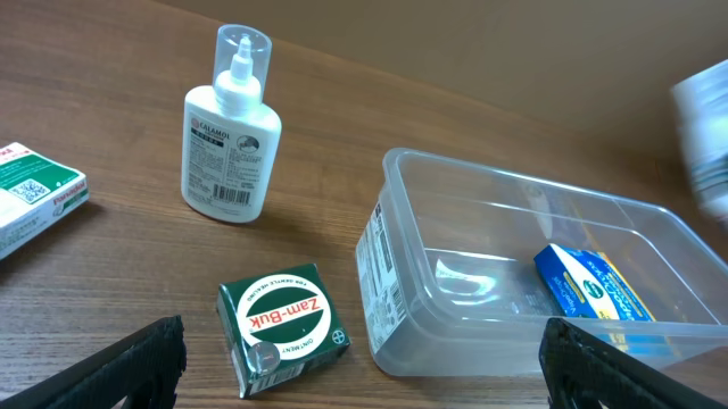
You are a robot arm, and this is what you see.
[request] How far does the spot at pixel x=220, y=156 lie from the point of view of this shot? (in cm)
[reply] 24.0 cm
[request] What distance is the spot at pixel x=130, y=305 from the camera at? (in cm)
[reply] 21.7 cm
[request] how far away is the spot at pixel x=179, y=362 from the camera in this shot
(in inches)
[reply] 3.7 in
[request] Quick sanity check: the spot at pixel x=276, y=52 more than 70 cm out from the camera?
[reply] No
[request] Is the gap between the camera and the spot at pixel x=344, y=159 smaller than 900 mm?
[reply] Yes
